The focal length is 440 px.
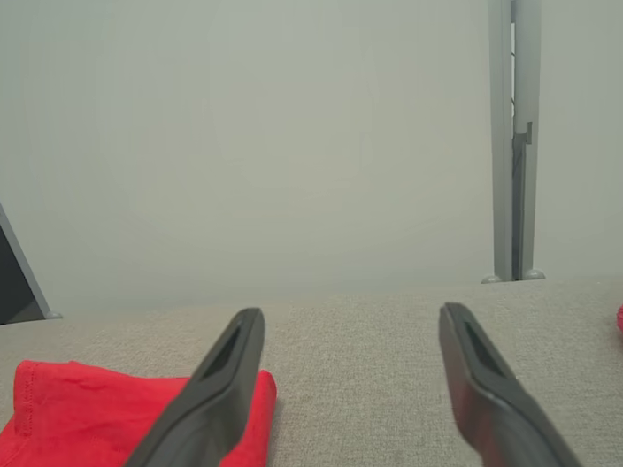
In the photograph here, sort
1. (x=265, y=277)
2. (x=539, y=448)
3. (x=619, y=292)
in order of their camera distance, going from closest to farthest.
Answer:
(x=539, y=448) < (x=619, y=292) < (x=265, y=277)

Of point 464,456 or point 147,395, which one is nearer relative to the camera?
point 464,456

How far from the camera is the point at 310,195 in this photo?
78.3 cm

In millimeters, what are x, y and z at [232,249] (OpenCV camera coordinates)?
(-149, 33, 841)

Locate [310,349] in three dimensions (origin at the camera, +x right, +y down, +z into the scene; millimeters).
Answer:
(-2, 110, 405)

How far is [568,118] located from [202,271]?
2.270 feet

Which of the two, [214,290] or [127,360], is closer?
[127,360]

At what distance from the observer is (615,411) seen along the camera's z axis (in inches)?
10.26

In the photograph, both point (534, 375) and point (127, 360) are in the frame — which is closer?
point (534, 375)

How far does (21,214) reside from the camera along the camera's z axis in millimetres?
913

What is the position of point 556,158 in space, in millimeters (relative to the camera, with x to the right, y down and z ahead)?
(392, -121, 686)

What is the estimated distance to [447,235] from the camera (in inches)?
29.58

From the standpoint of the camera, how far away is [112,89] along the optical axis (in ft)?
2.62

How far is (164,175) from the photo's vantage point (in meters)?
0.83

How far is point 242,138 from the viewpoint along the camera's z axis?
0.78 metres

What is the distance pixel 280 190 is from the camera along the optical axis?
791 millimetres

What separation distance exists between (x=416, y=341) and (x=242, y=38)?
574 mm

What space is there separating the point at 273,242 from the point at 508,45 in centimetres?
50.0

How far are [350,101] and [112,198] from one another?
18.86 inches

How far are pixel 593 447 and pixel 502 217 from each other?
1.752 ft

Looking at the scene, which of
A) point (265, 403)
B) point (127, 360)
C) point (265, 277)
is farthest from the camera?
point (265, 277)

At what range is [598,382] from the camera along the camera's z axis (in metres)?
0.29

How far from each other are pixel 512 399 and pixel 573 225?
0.75m
